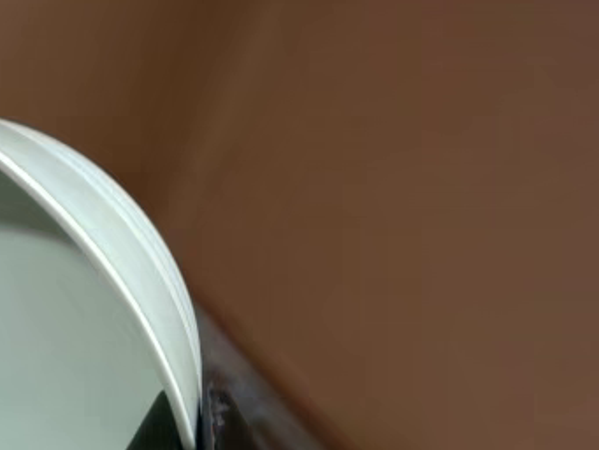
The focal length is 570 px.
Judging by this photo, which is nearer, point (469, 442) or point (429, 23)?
point (429, 23)

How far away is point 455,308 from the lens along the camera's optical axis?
1.615ft

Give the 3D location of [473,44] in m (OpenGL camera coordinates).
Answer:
(0.117, 0.125, -0.416)

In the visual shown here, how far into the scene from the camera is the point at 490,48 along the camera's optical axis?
0.412 metres

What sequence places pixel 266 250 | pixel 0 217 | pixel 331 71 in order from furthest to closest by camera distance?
pixel 266 250 → pixel 331 71 → pixel 0 217

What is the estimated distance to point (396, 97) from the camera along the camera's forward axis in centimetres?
45.6

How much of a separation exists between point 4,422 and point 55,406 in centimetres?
1.4

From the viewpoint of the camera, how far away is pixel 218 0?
0.465m

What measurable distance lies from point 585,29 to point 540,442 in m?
0.309

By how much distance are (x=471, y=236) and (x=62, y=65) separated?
1.104 ft

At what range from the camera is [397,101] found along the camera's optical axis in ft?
1.497

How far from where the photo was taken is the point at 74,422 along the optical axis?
134mm

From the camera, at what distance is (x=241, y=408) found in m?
0.485

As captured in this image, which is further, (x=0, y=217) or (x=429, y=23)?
(x=429, y=23)

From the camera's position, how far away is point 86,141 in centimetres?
46.6

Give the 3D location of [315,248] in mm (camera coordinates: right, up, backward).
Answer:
(12, -21, -532)

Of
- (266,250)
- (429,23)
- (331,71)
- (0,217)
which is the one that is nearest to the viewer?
(0,217)

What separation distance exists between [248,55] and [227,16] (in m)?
0.038

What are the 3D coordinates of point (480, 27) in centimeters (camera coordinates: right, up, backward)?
(12.0, 13.5, -41.1)

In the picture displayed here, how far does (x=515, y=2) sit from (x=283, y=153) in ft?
0.697

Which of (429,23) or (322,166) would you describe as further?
(322,166)

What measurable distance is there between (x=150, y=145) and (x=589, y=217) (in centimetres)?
35.8

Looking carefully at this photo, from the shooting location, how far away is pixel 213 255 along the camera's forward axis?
22.98 inches
